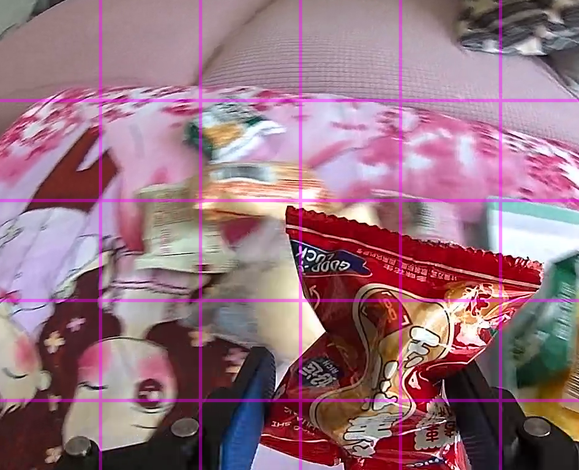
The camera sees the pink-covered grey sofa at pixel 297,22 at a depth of 0.506 meters.
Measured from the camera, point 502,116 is 0.370 meters away.
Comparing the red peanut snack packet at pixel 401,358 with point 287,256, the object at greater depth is point 287,256.
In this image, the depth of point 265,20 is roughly 0.534 meters.
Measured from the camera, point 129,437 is 0.184 meters away.
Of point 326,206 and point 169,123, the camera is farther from point 169,123.
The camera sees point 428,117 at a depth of 0.351 meters.
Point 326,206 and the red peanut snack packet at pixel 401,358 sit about 0.166 meters from each other.
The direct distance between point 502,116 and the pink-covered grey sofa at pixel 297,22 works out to 0.330 meters.
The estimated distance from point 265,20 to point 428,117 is 0.343 meters.
